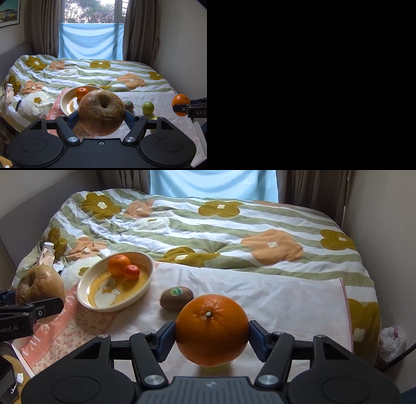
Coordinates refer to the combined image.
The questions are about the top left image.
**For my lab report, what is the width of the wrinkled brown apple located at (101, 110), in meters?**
0.061 meters

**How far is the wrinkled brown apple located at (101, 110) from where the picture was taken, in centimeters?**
11.4 centimeters

